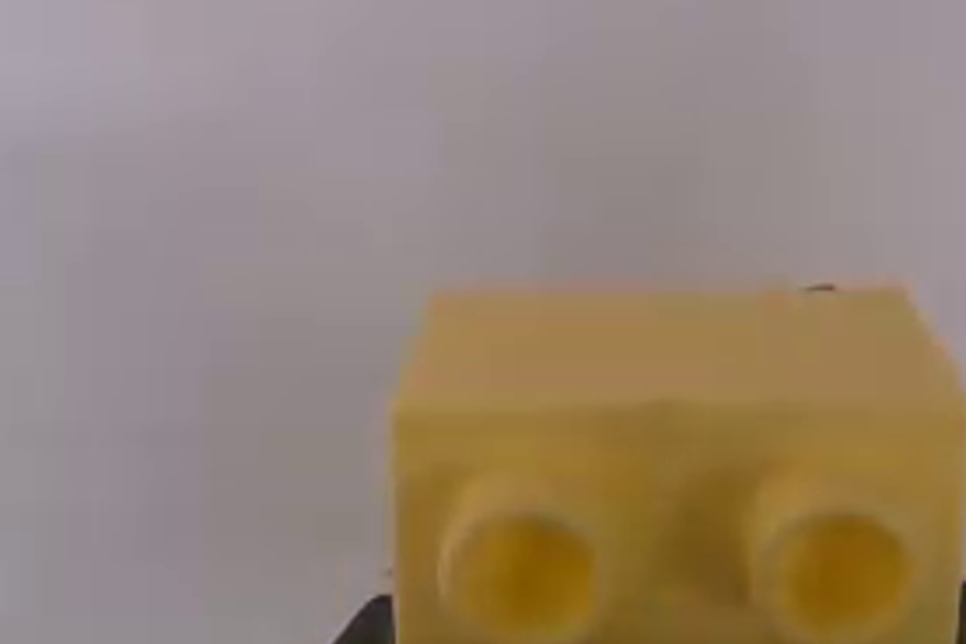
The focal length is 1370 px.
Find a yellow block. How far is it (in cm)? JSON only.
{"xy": [684, 509], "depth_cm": 8.1}
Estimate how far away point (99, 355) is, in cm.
15.4
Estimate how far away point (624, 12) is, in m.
0.15
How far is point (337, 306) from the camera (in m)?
0.15
